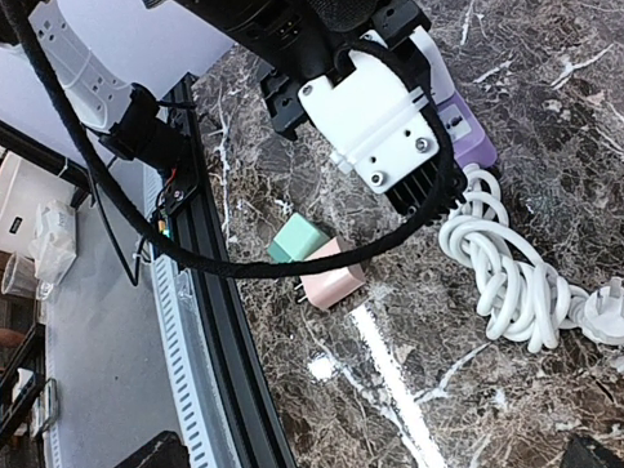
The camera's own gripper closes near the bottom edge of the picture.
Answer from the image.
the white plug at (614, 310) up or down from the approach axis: down
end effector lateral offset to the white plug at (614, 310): 128 mm right
